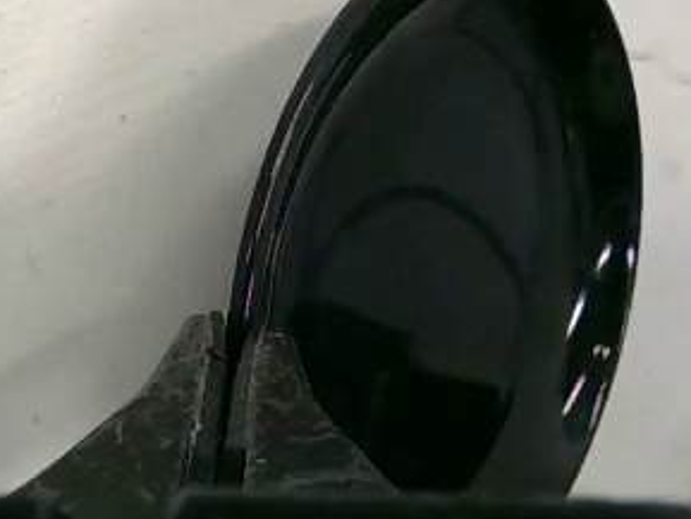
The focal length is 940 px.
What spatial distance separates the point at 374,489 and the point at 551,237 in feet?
0.49

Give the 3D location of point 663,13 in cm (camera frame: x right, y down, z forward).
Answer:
(9.1, -7.1, 27.5)

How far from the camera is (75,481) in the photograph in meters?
0.08

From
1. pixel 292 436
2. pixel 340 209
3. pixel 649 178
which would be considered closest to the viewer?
pixel 292 436

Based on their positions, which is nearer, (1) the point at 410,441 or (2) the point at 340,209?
(2) the point at 340,209

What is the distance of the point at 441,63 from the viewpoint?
0.613ft

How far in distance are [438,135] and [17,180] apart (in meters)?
0.09

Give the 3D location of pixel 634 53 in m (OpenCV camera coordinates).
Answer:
(0.082, -0.059, 0.272)

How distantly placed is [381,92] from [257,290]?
52 mm

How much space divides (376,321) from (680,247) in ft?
0.46

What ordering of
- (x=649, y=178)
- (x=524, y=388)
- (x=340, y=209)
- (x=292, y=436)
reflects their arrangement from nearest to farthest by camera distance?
(x=292, y=436), (x=340, y=209), (x=524, y=388), (x=649, y=178)

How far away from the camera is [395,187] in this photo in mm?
184

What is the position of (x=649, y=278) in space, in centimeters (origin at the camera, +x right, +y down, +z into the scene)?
(8.9, 0.6, 28.3)

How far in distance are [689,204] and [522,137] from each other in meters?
0.10

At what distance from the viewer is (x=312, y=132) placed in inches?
6.27

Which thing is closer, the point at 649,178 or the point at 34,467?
the point at 34,467

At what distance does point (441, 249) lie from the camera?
0.645 feet

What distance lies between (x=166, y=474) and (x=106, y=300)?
12.4 cm

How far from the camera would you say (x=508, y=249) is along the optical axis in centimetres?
21.2

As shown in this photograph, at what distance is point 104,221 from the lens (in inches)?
7.93

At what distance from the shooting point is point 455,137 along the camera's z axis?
0.19m

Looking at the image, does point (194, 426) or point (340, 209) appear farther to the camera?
point (340, 209)

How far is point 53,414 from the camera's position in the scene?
0.658 feet
